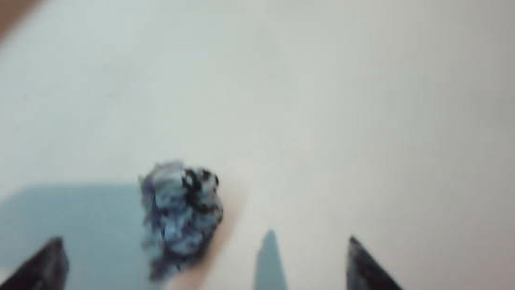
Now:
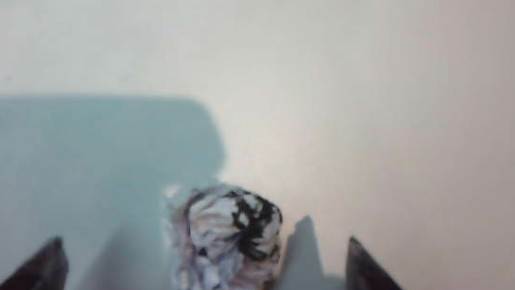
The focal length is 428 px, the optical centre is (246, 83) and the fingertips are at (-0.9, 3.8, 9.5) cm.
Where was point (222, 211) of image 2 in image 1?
[175, 177]
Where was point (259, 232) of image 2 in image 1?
[199, 188]
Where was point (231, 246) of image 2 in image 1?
[184, 204]
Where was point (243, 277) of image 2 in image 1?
[192, 227]
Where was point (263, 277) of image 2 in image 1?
[207, 228]
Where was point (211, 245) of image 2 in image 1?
[169, 205]
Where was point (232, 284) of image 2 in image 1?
[185, 233]
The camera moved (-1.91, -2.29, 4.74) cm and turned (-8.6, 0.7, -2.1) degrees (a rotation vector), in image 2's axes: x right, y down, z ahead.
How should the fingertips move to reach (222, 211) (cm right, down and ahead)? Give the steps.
Same point in image 1: (175, 177)
Lens distortion: small
With the camera's turn undone = (175, 177) rotated by (8.6, -0.7, 2.1) degrees = (169, 109)
Disparity in y = 109 - 211 = -102 px
Pixels from centre = 109 - 83 = 26 px
Depth = (focal length × move down - pixels from centre × move ahead) / disparity = (428 × (-2.29) - 26 × 4.74) / (-102) = (-980.12 - 123.24) / (-102) = -1103.36 / (-102) = 10.8 cm
Right of the camera = (x - centre x) × depth / focal length = (222 - 246) × 10.8 / 428 = -0.6 cm
Down from the camera = (y - centre y) × depth / focal length = (211 - 83) × 10.8 / 428 = 3.2 cm
Offset = (right, down, depth) - fingertips = (-0.6, 3.2, 10.8) - (-0.9, 3.8, 9.5) = (0.3, -0.6, 1.3) cm
Between the fingers? maybe
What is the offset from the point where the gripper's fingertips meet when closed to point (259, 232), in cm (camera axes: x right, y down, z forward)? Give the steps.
Same point in image 1: (199, 188)
Lens distortion: small
With the camera's turn undone = (199, 188) rotated by (8.6, -0.7, 2.1) degrees = (192, 120)
Disparity in y = 120 - 232 = -112 px
Pixels from centre = 120 - 83 = 37 px
Depth = (focal length × move down - pixels from centre × move ahead) / disparity = (428 × (-2.29) - 37 × 4.74) / (-112) = (-980.12 - 175.38) / (-112) = -1155.5 / (-112) = 10.3 cm
Right of the camera = (x - centre x) × depth / focal length = (259 - 246) × 10.3 / 428 = 0.3 cm
Down from the camera = (y - centre y) × depth / focal length = (232 - 83) × 10.3 / 428 = 3.6 cm
Offset = (right, down, depth) - fingertips = (0.3, 3.6, 10.3) - (-0.9, 3.8, 9.5) = (1.2, -0.2, 0.8) cm
Between the fingers? maybe
